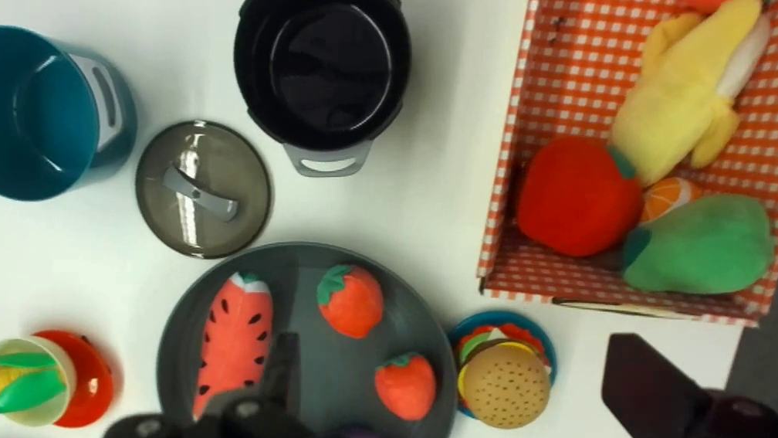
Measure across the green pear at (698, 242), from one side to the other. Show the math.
Real size ≈ 5.8 cm
Edge pixels: (698, 199), (698, 294)
Size in pixels = 294 − 199 = 95 px
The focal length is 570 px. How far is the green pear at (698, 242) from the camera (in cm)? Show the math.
Depth = focal length × real size / size in pixels = 570 × 5.8 / 95 = 34.8 cm
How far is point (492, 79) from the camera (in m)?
0.42
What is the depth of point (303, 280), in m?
0.47
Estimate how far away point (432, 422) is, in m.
0.47
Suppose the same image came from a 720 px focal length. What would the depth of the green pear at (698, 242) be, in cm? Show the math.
Depth = focal length × real size / size in pixels = 720 × 5.8 / 95 = 44.0 cm
